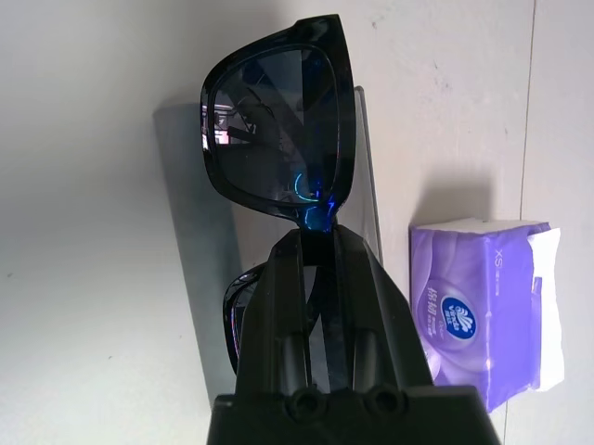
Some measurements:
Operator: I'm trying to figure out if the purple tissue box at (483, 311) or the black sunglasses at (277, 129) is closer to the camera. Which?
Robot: the black sunglasses
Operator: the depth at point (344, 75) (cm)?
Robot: 11.9 centimetres
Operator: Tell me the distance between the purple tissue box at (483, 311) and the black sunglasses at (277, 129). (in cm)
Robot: 18.0 centimetres
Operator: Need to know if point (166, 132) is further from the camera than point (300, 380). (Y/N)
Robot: Y
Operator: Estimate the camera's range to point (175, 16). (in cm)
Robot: 17.5 centimetres
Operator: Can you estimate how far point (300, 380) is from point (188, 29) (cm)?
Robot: 17.2 centimetres
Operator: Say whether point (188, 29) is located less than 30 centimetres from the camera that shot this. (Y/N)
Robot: Y
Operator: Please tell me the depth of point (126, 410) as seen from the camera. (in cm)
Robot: 16.8 centimetres
